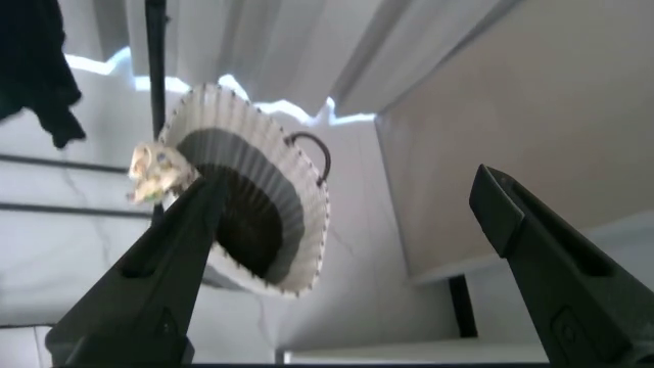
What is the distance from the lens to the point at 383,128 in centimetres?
156.1

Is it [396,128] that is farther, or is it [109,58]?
[396,128]

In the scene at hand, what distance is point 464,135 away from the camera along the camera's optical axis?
1.178 meters

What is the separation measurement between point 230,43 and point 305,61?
293mm

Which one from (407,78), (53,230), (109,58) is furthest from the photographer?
(407,78)

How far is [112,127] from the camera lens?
3.434ft

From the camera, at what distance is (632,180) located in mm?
778

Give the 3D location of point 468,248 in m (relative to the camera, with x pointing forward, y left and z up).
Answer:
(1.119, -0.490, -0.219)

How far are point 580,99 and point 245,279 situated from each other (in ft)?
3.214

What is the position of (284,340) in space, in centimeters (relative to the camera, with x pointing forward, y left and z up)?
(103.2, 12.6, -49.1)

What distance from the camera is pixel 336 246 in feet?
4.058

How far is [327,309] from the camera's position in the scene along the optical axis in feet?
3.715

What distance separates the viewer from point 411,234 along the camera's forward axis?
4.393 ft

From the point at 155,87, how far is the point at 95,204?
0.559 metres

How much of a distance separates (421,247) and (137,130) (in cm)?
110.2

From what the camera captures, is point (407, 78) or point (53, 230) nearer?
point (53, 230)

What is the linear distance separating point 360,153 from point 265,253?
66.0 cm

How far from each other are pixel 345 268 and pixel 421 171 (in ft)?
1.616

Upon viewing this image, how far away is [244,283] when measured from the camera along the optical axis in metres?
0.681

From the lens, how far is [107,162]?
100.2 centimetres

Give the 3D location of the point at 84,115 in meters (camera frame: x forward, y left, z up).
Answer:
(1.026, 0.757, 0.219)

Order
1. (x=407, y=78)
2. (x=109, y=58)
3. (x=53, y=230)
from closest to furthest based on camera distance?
(x=53, y=230), (x=109, y=58), (x=407, y=78)
